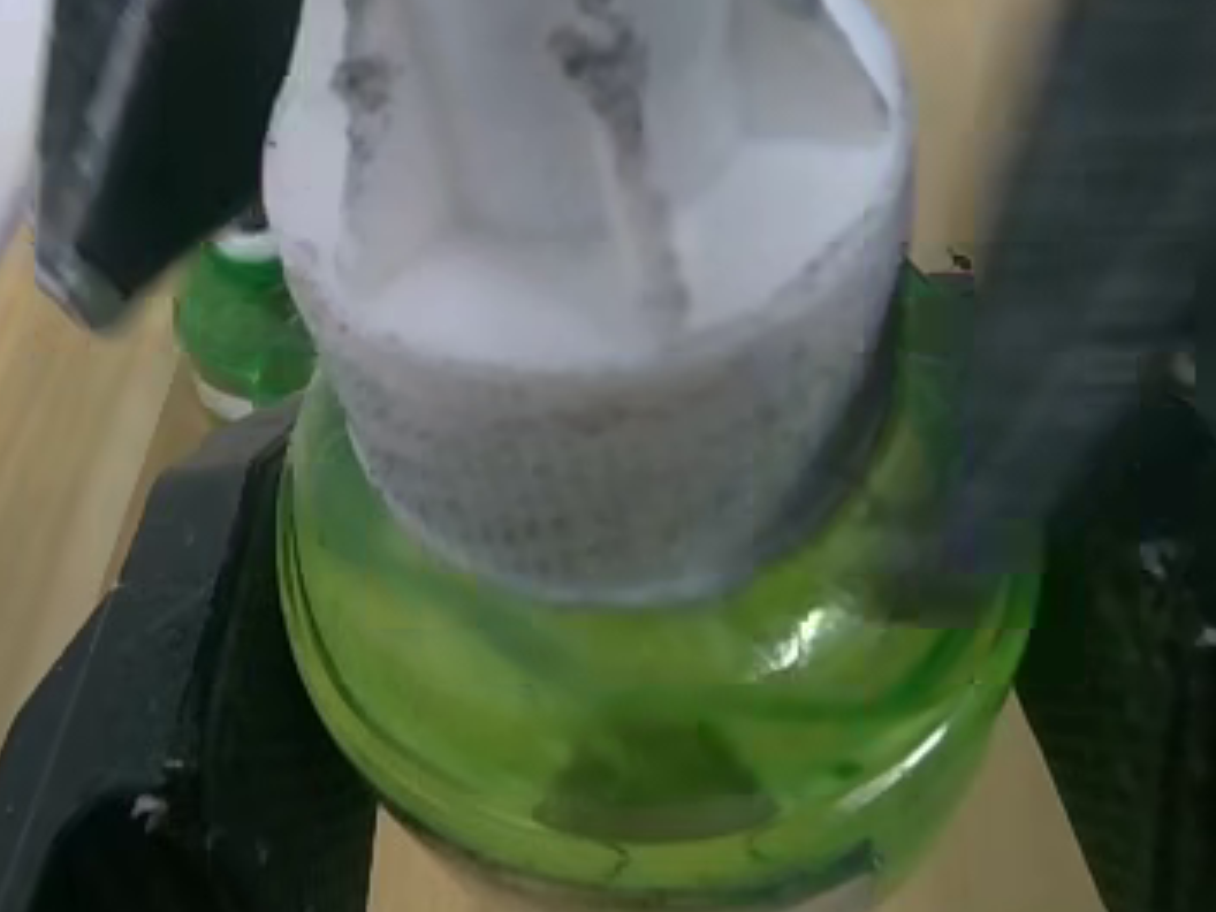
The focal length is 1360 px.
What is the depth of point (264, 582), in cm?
7.2
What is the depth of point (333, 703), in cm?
6.9
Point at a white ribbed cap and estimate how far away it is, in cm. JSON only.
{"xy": [457, 177], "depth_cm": 5.7}
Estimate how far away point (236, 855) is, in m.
0.063
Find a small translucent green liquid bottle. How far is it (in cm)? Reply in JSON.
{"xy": [696, 782], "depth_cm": 6.5}
